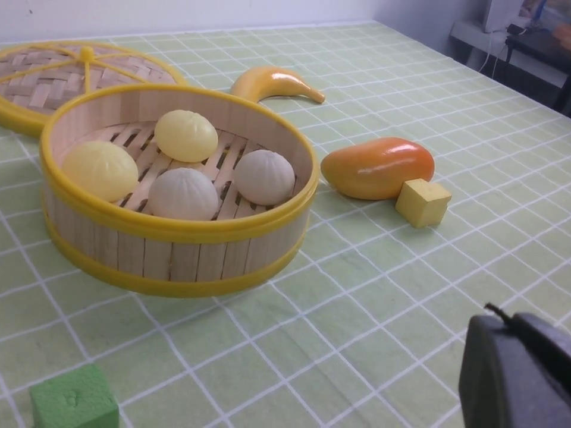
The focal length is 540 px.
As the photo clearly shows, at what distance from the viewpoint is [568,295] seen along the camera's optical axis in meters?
0.486

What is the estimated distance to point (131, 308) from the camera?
1.233 feet

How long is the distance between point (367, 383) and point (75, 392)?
0.186 m

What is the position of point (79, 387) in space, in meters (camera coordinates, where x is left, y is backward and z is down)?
(0.109, -0.285, 0.091)

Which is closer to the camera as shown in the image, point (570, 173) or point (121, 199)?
point (121, 199)

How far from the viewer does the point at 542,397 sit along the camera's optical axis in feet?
0.280

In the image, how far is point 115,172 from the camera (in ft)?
1.332

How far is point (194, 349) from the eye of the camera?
0.358 meters

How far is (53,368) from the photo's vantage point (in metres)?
0.328

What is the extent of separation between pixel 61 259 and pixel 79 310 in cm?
5.4

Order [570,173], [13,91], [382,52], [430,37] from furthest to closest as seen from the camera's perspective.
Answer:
[430,37], [382,52], [570,173], [13,91]

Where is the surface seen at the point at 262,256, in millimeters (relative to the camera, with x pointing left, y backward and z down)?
(18, -405, 32)

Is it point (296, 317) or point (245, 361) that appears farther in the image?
point (296, 317)

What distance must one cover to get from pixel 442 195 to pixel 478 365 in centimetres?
43.3

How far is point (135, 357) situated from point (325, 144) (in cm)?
36.0

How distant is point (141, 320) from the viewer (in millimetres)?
369

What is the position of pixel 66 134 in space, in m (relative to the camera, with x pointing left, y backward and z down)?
(0.180, -0.449, -0.066)

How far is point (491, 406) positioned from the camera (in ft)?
0.310

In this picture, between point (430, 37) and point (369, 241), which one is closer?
point (369, 241)

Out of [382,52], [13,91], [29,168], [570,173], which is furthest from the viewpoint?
[382,52]

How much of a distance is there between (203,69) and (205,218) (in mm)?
387

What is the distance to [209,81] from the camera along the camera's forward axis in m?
0.705

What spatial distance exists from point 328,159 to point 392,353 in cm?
21.4
